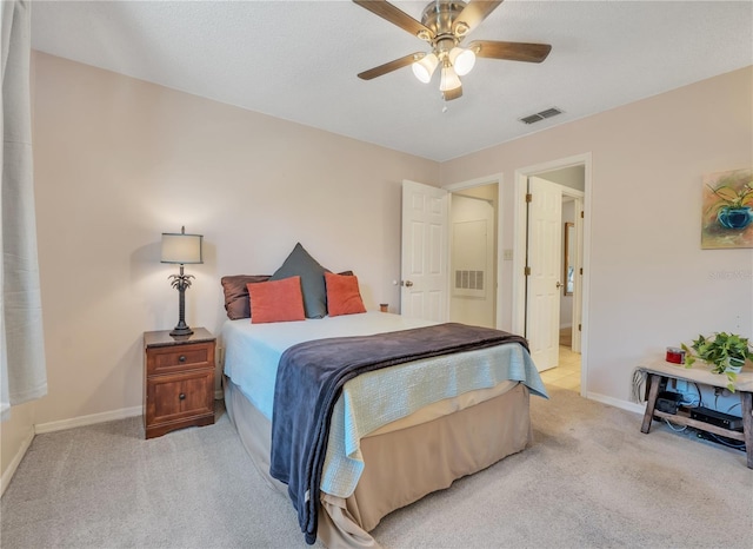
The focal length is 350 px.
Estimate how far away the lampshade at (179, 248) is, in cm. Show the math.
Edge pixels: (161, 245), (202, 245)
Real size ≈ 30.0 cm
Size in pixels = 202 - 161 = 41 px
Depth = focal length * real size / size in pixels = 350 * 30.0 / 41 = 256.1 cm
